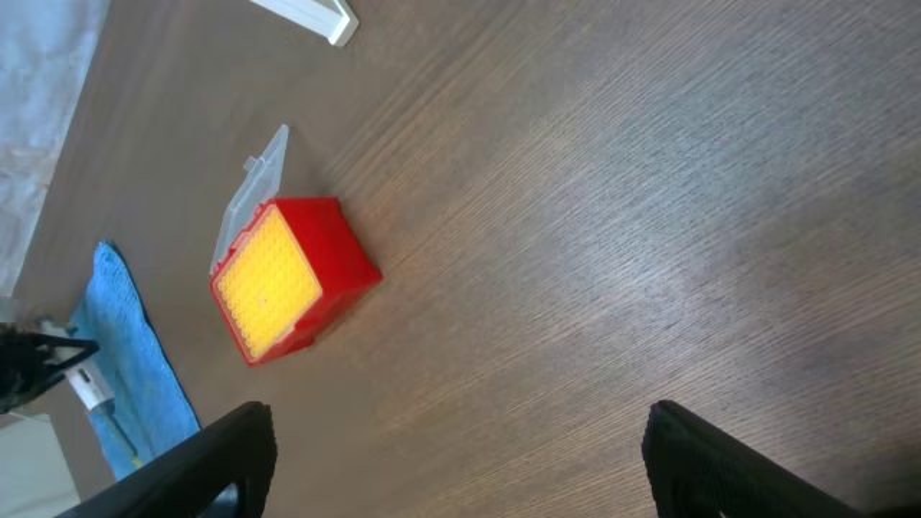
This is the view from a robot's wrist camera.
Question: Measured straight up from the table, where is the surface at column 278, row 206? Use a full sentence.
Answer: Relative to the table, the height of the surface at column 278, row 206 is 5.7 centimeters.

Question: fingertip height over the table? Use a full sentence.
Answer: To bring its tips level with the table, the hand must descend 19.6 centimeters.

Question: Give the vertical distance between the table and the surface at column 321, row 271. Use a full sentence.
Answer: The surface at column 321, row 271 is 5.3 centimeters above the table.

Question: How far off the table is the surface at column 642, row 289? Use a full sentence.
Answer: The surface at column 642, row 289 is 0.0 centimeters above the table.

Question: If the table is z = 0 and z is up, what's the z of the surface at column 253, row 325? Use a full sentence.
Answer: The surface at column 253, row 325 is 5.8 centimeters above the table.

